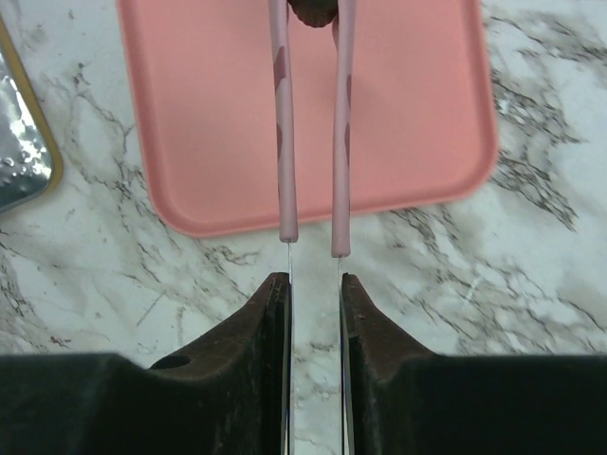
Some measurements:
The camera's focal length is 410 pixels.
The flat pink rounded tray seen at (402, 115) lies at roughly 260 mm from the camera.
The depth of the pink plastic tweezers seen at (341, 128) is 140 mm.
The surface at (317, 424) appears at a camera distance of 277 mm.
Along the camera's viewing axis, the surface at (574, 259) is 256 mm out.
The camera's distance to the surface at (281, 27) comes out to 130 mm.
